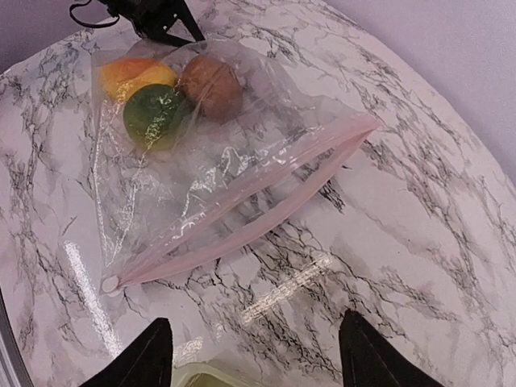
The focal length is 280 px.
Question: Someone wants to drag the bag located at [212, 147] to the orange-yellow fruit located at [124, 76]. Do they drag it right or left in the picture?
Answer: left

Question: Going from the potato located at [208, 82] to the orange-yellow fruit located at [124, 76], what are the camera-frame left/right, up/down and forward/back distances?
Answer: left by 10.2 cm, up by 1.8 cm, forward by 0.2 cm

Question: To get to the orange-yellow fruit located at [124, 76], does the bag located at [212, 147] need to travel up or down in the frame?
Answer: up

